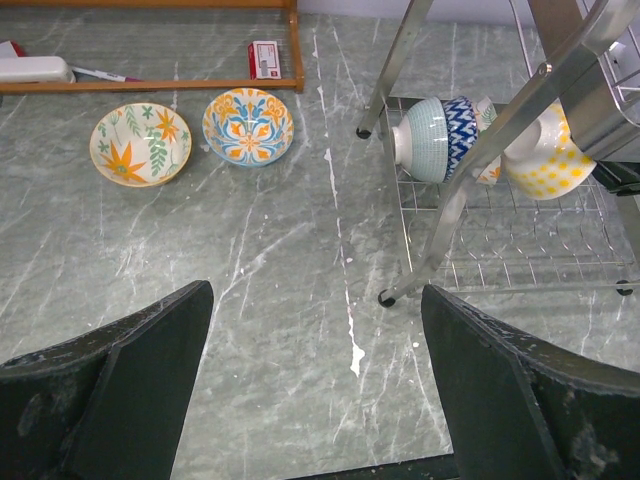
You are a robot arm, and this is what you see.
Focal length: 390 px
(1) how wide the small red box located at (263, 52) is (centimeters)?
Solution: 4.4 cm
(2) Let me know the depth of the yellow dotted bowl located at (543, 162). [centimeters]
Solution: 43.3 cm
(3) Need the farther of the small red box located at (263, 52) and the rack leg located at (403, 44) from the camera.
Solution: the small red box
